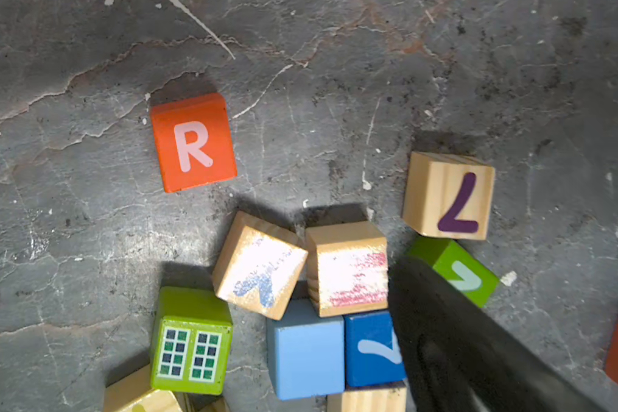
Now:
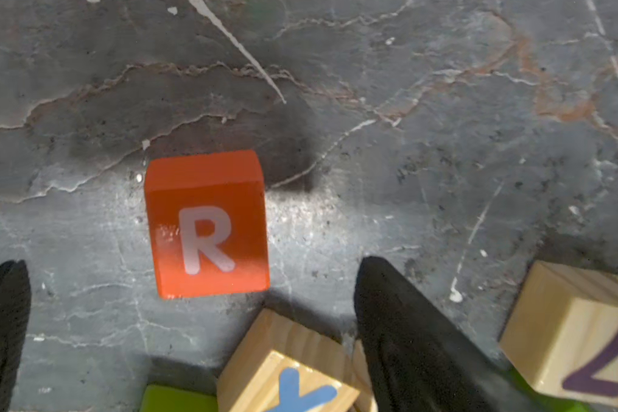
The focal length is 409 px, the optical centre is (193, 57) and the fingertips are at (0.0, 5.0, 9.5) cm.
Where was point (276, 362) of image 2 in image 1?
[249, 235]
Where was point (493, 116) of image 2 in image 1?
[364, 54]
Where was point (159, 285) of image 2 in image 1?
[164, 185]
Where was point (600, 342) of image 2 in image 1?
[454, 191]
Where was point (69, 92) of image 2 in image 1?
[95, 66]
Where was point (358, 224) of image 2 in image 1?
[293, 138]
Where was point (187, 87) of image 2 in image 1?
[171, 54]
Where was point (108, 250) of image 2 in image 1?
[126, 178]
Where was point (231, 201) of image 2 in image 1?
[207, 118]
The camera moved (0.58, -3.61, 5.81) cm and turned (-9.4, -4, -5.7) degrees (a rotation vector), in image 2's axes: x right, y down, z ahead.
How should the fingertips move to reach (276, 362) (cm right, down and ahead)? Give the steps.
Match in image 1: (249, 235)
Lens distortion: small
With the camera's turn undone = (249, 235) rotated by (9.4, 4, 5.7) degrees = (260, 167)
Shift in y = 167 − 362 = -195 px
Pixels from centre = 167 − 57 = 110 px
Depth = (focal length × move down − pixels from centre × move ahead) ÷ shift = (409 × (-3.61) − 110 × 5.81) ÷ (-195) = (-1476.49 − 639.1) ÷ (-195) = -2115.59 ÷ (-195) = 10.8 cm
Right of the camera ≈ 2.2 cm
Down from the camera ≈ 7.5 cm
From the fingertips = (right, down, depth) − fingertips = (2.2, 7.5, 10.8) − (0.0, 5.0, 9.5) = (2.2, 2.5, 1.3) cm
Is that point where the fingertips would close? no
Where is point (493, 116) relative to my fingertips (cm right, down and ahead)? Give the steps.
Match in image 1: (364, 54)
Lens distortion: small
With the camera's turn undone = (364, 54) rotated by (9.4, 4, 5.7) degrees = (404, 4)
Shift in y = 4 − 116 = -112 px
Pixels from centre = 4 − 57 = -53 px
Depth = (focal length × move down − pixels from centre × move ahead) ÷ shift = (409 × (-3.61) − (-53) × 5.81) ÷ (-112) = (-1476.49 − (-307.93)) ÷ (-112) = -1168.56 ÷ (-112) = 10.4 cm
Right of the camera = (x − centre x) × depth ÷ focal length = (493 − 193) × 10.4 ÷ 409 = 7.6 cm
Down from the camera = (y − centre y) × depth ÷ focal length = (116 − 57) × 10.4 ÷ 409 = 1.5 cm
From the fingertips = (right, down, depth) − fingertips = (7.6, 1.5, 10.4) − (0.0, 5.0, 9.5) = (7.6, -3.5, 0.9) cm
Is that point where the fingertips would close? no
